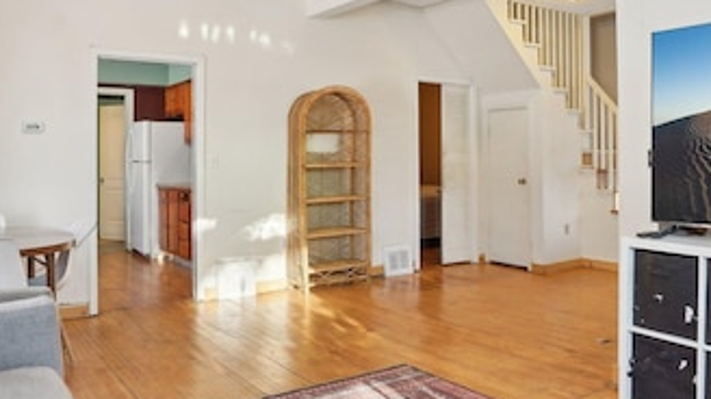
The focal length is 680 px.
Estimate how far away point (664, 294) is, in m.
2.66
